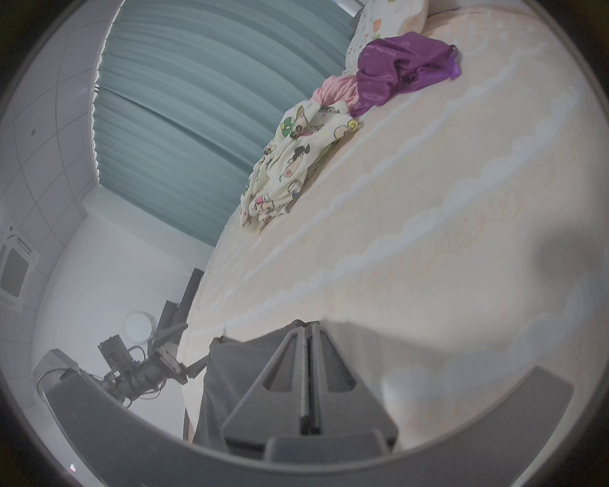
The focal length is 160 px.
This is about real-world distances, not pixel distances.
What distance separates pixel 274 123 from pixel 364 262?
154.6cm

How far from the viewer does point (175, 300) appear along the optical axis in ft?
6.619

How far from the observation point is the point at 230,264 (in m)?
0.489

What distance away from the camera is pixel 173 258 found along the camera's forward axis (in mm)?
2156

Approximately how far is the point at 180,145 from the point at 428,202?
6.743 ft

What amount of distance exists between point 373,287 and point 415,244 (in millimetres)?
35

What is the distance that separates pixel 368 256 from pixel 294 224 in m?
0.137

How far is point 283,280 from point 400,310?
130 mm

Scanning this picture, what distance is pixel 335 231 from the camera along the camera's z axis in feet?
0.476

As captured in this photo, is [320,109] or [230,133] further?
[230,133]

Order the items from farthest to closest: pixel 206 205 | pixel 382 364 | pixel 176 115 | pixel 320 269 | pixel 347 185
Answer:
pixel 206 205 > pixel 176 115 > pixel 347 185 > pixel 320 269 > pixel 382 364

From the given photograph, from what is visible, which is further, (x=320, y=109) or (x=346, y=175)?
(x=320, y=109)

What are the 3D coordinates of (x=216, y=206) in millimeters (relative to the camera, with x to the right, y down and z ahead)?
(-1133, -484, 1946)

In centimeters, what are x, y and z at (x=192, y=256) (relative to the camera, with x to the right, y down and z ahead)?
(-182.0, 19.3, 236.8)

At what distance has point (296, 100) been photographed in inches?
41.26

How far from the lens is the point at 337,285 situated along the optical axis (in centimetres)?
11.6

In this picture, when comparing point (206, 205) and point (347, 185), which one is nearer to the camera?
point (347, 185)

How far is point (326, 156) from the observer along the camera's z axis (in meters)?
0.240

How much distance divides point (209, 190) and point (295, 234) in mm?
2001

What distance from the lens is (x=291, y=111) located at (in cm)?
30.7

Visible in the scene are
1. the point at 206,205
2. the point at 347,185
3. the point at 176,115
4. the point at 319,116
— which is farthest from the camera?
the point at 206,205

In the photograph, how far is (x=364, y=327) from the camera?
0.277ft

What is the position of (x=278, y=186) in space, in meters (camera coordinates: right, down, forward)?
(-0.040, -0.089, 0.242)
